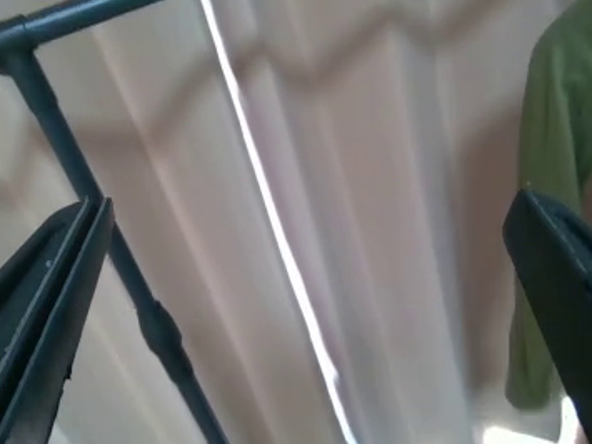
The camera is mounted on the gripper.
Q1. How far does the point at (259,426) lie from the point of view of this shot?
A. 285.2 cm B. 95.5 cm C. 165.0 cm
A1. B

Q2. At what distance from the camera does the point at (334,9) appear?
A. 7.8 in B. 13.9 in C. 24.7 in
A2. C

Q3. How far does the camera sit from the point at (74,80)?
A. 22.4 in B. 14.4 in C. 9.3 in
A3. A

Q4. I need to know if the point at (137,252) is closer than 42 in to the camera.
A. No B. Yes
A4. B

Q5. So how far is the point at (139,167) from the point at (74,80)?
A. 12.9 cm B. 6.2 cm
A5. A

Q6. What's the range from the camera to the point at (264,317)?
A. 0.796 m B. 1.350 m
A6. A

